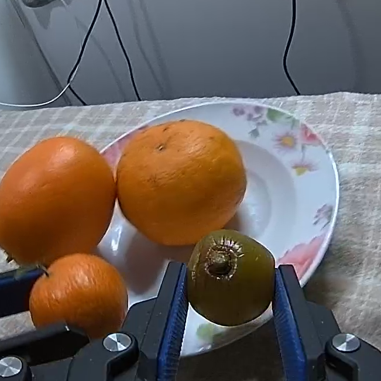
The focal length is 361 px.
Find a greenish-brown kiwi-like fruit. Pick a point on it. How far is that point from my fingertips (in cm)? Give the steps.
Where the fingertips would meet: pixel (229, 282), depth ≈ 12.9 cm
Greenish-brown kiwi-like fruit: pixel (231, 285), depth ≈ 10.7 cm
Ahead = object depth − fingertip depth = 10.7 − 12.9 = -2.2 cm
Right of the fingertips ≈ 0.0 cm
Down from the fingertips ≈ -0.5 cm
Straight-line distance = √(ahead² + right² + down²) = √((-2.2)² + 0.0² + (-0.5)²) = 2.3 cm
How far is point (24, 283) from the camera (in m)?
0.119
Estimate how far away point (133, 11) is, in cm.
46.1
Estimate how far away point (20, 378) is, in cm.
6.1
